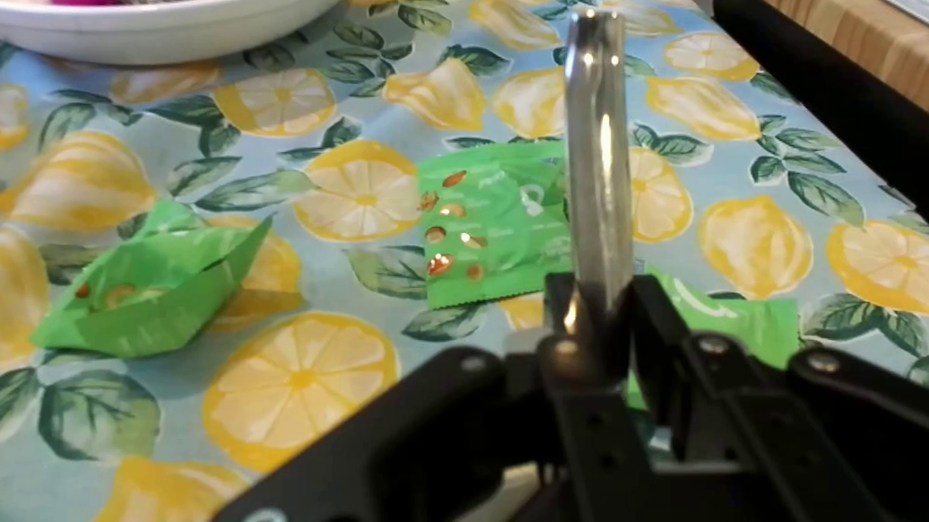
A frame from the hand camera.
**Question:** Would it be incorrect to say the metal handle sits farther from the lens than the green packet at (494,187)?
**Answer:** yes

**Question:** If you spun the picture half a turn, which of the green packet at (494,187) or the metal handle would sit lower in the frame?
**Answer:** the metal handle

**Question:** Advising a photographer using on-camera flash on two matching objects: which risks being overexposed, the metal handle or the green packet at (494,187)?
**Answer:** the metal handle

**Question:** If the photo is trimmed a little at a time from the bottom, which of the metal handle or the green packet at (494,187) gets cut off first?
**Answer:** the green packet

